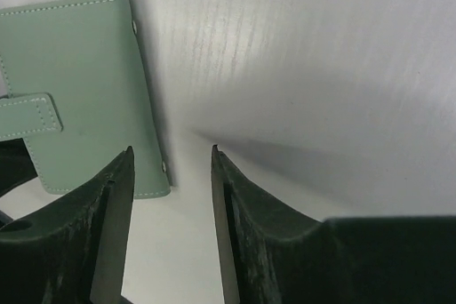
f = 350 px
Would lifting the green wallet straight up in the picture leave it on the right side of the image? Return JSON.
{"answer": "no"}
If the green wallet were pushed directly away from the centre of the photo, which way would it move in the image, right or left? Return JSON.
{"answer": "left"}
